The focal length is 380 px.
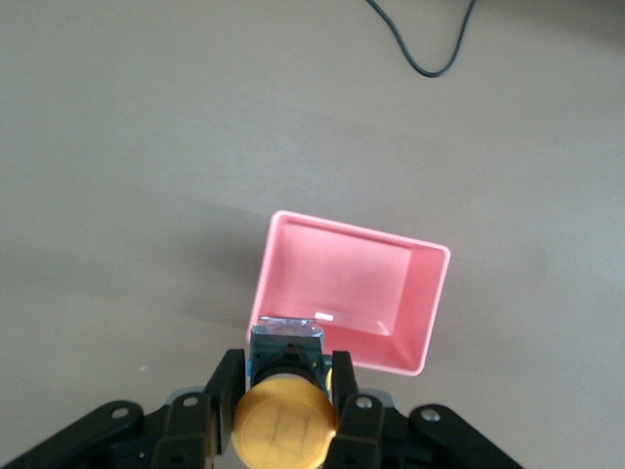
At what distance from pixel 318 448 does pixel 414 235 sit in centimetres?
26.8

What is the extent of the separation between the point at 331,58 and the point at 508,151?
0.195m

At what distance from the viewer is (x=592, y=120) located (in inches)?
14.69

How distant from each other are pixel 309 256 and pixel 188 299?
122mm

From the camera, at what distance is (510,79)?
1.198ft

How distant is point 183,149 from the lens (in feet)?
1.152

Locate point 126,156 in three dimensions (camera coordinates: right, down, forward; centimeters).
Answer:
(-17.5, -7.3, 34.8)

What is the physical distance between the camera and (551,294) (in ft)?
1.257

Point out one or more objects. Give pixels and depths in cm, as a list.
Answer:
- pink box (342, 282): 36.7 cm
- yellow cap (284, 423): 13.0 cm

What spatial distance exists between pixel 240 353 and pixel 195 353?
0.236 metres

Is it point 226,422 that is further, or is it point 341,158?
point 341,158

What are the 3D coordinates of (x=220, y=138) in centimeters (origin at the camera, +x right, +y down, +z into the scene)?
(-8.8, -9.1, 35.2)

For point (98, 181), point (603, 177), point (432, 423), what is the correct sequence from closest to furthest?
point (432, 423)
point (98, 181)
point (603, 177)

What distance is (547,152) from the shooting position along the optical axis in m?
0.373

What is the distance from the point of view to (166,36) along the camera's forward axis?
344mm

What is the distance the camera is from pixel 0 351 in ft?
1.157

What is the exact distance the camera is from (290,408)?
12.9 cm

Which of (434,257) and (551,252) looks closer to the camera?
(434,257)
